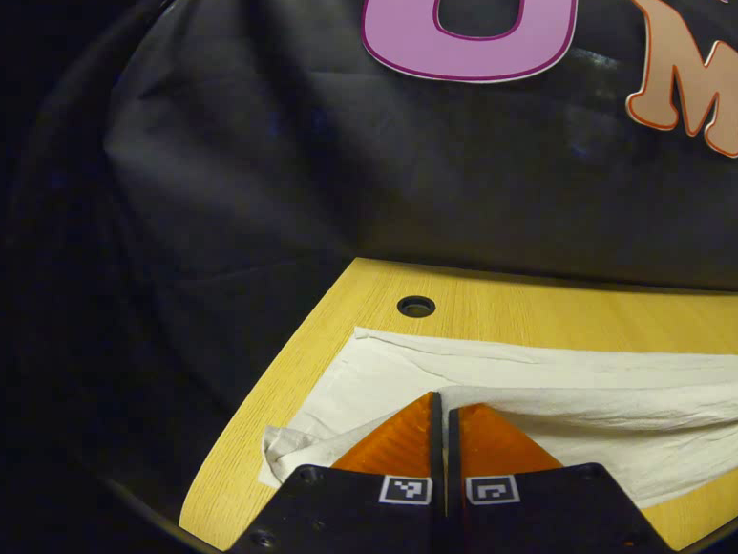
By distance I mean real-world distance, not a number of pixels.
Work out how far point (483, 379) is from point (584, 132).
Close to 38.4 centimetres.

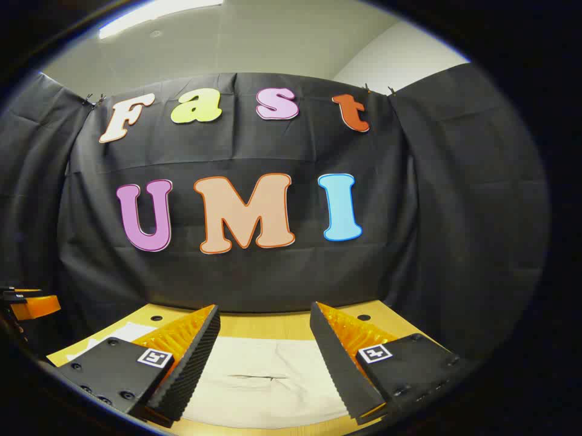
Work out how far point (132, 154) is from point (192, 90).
Close to 54.1 centimetres.

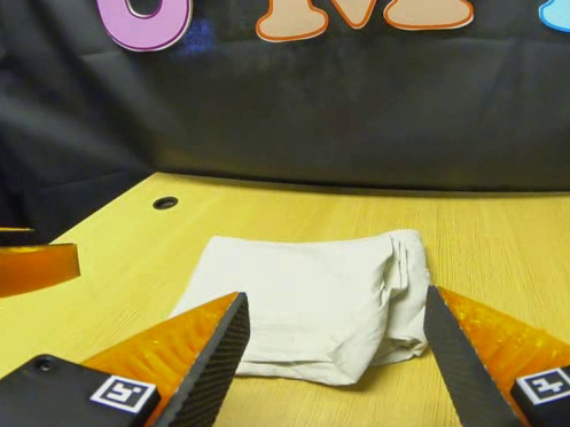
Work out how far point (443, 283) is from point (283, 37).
Close to 50.2 centimetres.

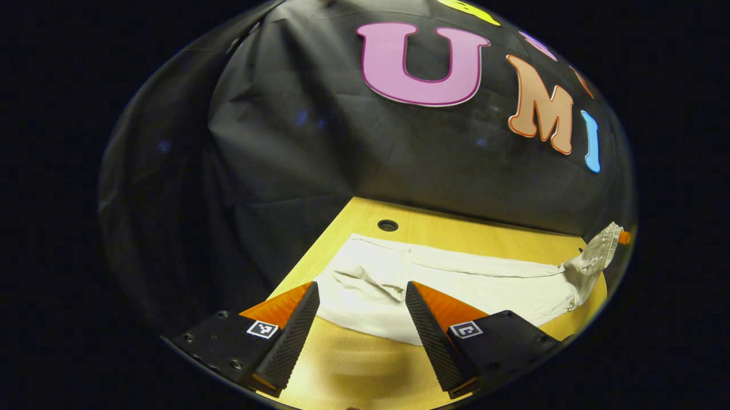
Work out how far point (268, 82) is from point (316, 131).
Close to 23.8 centimetres.

